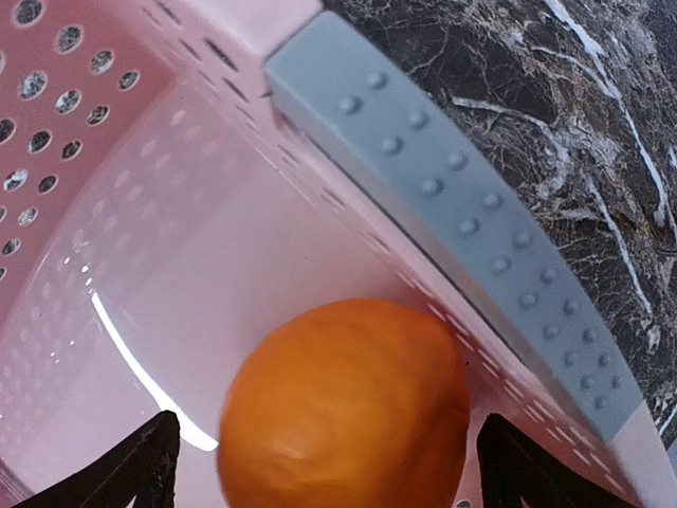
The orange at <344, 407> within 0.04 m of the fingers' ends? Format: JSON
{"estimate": true}
